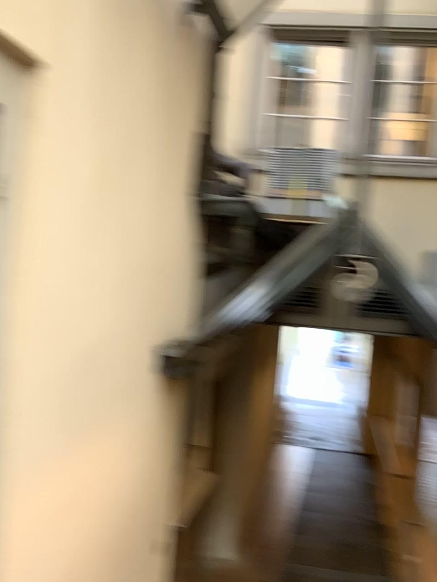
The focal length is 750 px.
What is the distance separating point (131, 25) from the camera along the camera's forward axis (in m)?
3.08

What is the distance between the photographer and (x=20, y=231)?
2.27 meters

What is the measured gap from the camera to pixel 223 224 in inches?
177

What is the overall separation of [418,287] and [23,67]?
9.73 ft

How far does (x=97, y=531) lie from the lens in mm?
3203

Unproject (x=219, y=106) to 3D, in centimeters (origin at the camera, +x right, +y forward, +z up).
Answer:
(1, 431, 105)

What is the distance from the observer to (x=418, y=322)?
4.41 meters

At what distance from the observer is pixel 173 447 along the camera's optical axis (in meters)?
4.46

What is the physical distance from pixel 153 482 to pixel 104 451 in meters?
0.89

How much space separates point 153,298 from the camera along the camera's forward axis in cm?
375

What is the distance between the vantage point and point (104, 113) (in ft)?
9.34

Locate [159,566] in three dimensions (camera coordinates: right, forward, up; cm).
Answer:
(-34, 420, -158)

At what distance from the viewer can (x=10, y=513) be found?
237 cm

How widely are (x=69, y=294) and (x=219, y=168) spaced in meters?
1.86

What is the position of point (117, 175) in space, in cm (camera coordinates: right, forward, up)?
(-41, 308, 47)

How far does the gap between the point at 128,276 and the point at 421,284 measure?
200 cm
